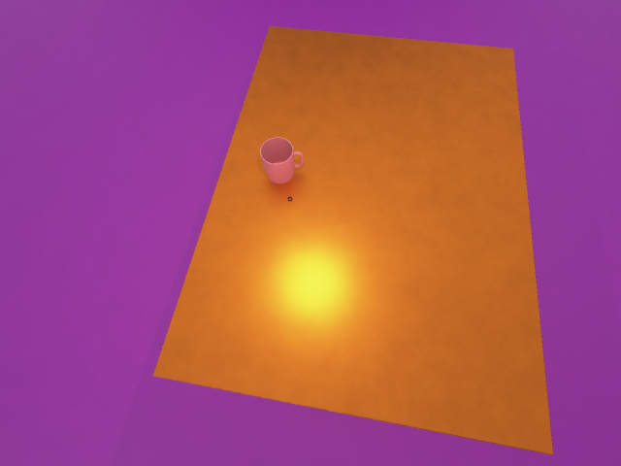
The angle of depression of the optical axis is 66 degrees.
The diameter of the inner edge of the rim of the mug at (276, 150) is 87 mm.
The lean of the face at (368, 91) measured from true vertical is 90 degrees.
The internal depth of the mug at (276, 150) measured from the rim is 103 mm.
